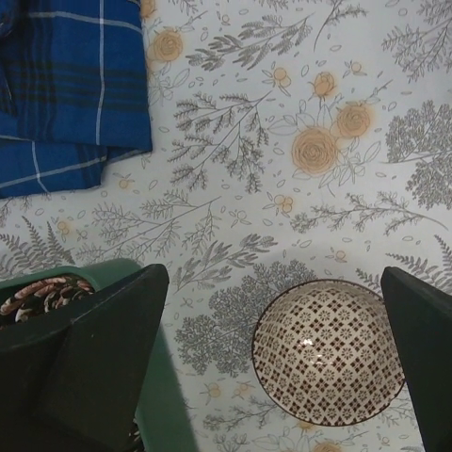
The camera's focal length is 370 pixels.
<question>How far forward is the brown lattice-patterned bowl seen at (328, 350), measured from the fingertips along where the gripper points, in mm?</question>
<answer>Roughly 26 mm ahead of the tips.</answer>
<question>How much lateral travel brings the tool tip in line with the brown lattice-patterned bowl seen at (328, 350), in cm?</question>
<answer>That's 4.0 cm right.</answer>
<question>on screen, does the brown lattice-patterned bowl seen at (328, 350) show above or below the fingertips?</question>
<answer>In the image, the brown lattice-patterned bowl seen at (328, 350) is below the fingertips.</answer>
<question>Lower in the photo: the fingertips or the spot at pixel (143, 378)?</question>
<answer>In the photo, the spot at pixel (143, 378) appears lower than the fingertips.</answer>
